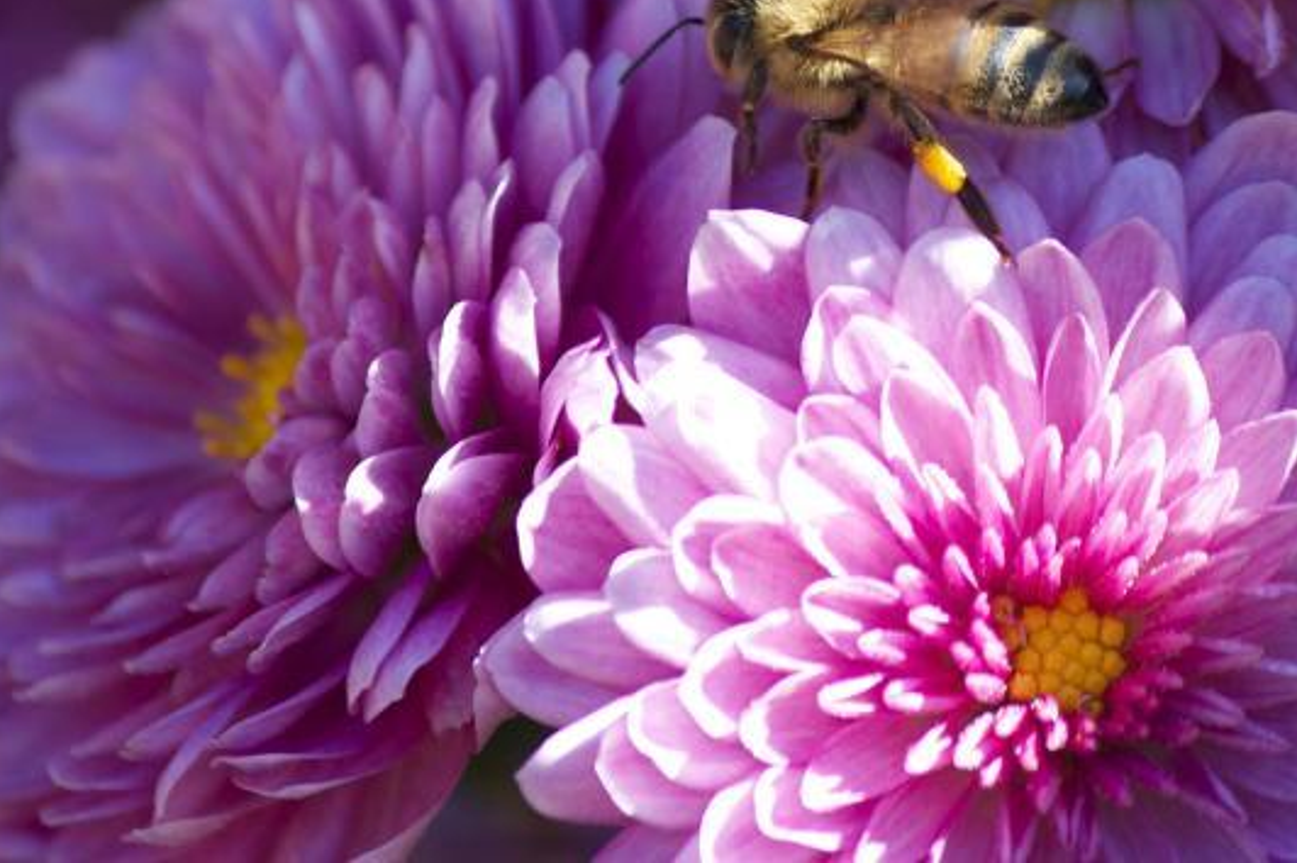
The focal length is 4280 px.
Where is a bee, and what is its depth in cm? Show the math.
Pixel: (895, 57)
Edge pixels: (637, 57), (1100, 71)
Apparent size = sqrt((1100 - 637)^2 + (71 - 57)^2) = 463 px
Actual size ≈ 1.5 cm
Depth = focal length * actual size / apparent size = 4280 * 1.5 / 463 = 13.9 cm
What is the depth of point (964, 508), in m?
0.128
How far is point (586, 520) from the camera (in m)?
0.128
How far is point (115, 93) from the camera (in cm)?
15.4
